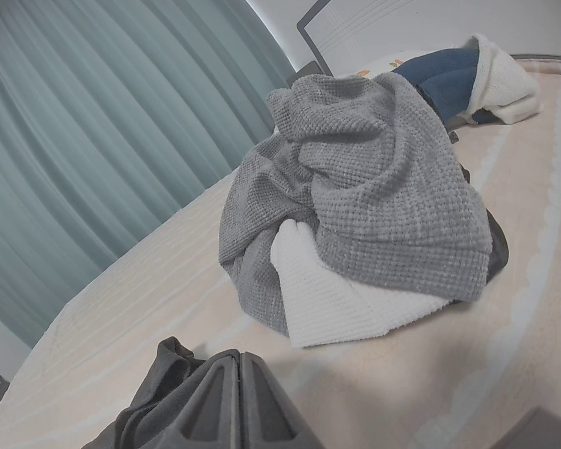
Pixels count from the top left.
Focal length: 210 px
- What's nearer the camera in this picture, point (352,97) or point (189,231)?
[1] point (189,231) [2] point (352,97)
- 2
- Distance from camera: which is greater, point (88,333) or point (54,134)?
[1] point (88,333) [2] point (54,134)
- 2
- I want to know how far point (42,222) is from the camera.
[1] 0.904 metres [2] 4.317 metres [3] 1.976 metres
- 1
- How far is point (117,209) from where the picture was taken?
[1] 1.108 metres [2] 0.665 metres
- 1
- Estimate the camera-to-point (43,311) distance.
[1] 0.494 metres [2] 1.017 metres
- 2
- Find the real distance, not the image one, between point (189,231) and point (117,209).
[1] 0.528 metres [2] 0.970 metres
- 2
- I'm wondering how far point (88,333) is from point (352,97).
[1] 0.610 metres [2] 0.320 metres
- 1
